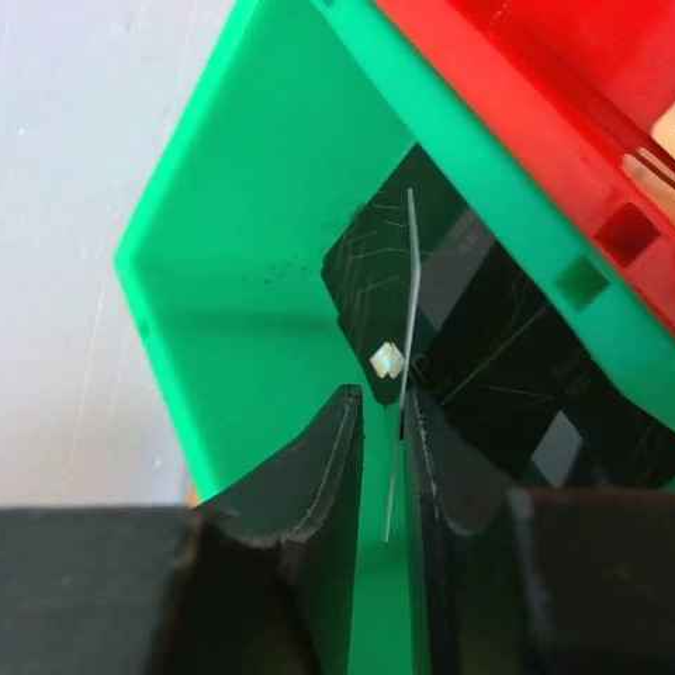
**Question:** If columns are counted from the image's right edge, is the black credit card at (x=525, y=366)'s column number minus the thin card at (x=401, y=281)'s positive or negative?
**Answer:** negative

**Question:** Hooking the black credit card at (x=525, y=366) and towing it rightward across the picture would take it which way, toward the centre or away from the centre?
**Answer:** away from the centre

